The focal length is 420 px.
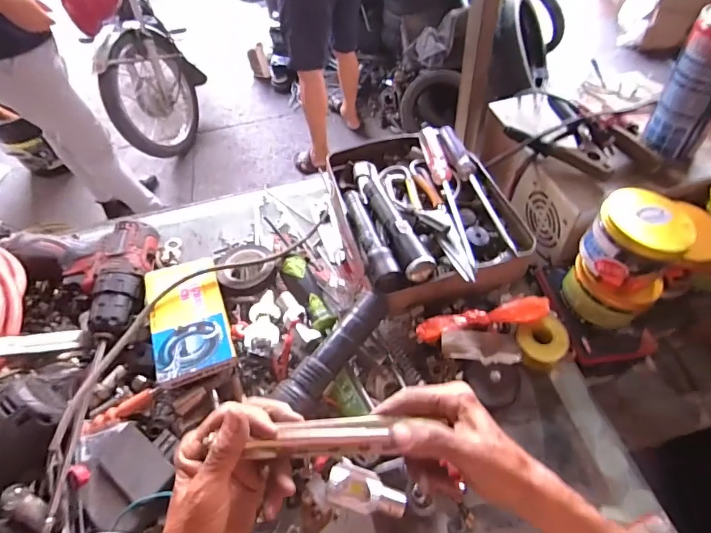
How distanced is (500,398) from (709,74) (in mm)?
399

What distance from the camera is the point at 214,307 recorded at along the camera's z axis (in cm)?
46.7

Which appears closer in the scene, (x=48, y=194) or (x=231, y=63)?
(x=48, y=194)

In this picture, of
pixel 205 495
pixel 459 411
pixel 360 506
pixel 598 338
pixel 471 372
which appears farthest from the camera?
pixel 598 338

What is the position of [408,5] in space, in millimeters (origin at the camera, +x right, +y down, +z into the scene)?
(283, -1390, 2132)

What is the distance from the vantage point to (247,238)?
0.57 meters

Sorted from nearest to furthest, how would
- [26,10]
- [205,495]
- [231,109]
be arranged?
[205,495] → [26,10] → [231,109]

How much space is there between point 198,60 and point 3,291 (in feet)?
8.01

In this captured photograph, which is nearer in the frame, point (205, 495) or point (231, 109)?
point (205, 495)

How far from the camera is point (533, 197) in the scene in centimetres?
53.2

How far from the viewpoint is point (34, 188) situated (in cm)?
210.6

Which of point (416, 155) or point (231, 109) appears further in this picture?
point (231, 109)

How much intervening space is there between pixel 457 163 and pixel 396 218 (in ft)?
0.45

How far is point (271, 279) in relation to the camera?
517 mm

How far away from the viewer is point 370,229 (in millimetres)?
477

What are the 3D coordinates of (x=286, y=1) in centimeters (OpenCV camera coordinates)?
(-24.7, -96.3, 148.5)

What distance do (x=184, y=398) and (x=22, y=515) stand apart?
14.1cm

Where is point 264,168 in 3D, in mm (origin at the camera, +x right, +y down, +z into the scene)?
(-452, -500, 2111)

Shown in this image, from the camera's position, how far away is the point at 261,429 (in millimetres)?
312

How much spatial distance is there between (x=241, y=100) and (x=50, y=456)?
239.2 cm

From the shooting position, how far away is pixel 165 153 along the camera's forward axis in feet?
7.03

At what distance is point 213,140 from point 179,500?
7.161 ft

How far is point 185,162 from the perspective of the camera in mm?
2162
